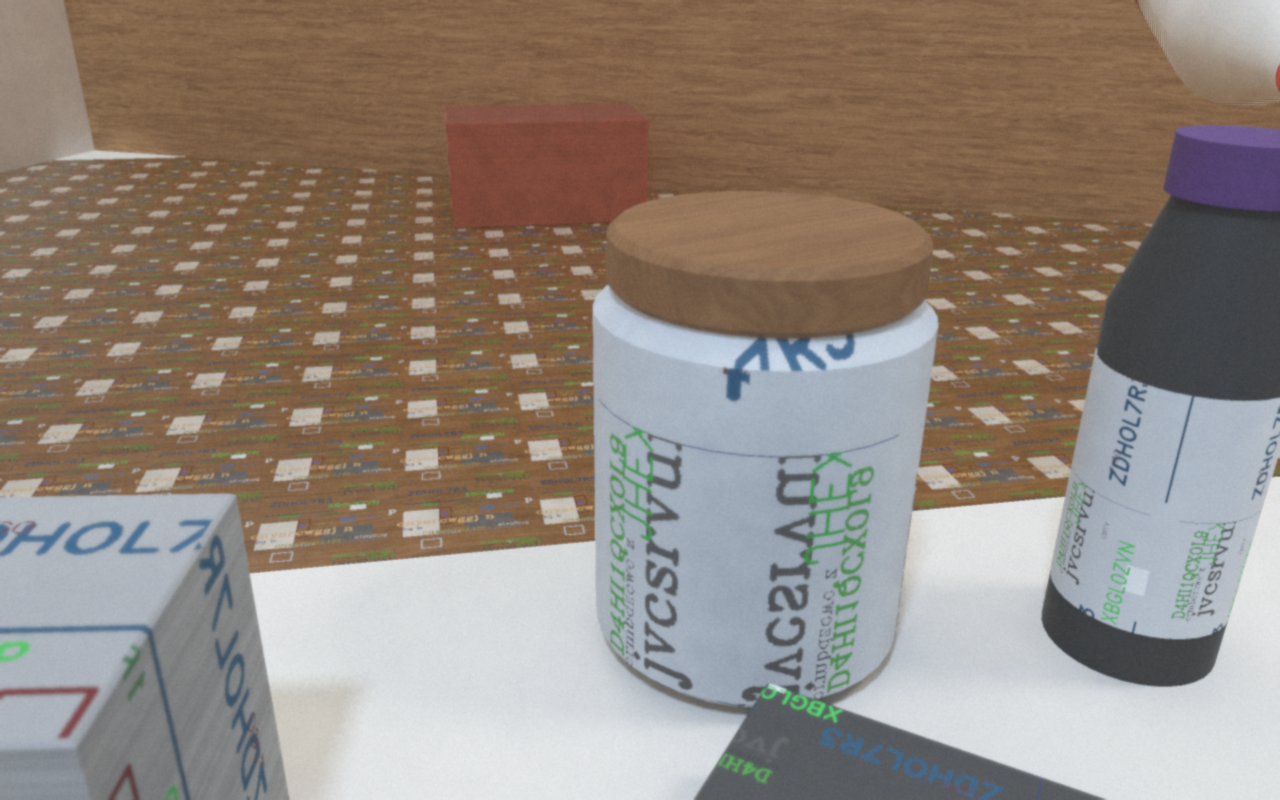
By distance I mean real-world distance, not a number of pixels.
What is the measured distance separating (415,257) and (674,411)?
278.0 centimetres

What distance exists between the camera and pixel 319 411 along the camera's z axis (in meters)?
1.93

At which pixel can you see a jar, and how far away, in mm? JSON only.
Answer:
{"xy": [758, 437], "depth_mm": 211}

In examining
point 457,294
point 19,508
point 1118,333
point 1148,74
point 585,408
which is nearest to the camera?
point 19,508

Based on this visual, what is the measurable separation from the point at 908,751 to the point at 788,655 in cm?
4.2

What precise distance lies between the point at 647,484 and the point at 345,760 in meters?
0.09

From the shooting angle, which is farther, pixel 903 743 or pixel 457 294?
pixel 457 294

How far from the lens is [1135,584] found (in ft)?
0.81

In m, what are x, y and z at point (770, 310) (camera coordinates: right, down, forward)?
(0.026, -0.018, 0.203)

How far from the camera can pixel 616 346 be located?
0.732ft

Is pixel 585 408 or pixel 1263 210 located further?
pixel 585 408

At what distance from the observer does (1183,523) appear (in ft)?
0.78

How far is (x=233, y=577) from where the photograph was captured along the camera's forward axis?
0.18m

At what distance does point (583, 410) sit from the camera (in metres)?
1.94

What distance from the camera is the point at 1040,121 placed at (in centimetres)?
329.9

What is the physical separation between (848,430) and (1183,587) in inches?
3.94

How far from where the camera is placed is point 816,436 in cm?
21.1

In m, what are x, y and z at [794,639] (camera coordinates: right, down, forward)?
(0.036, 0.055, 0.233)
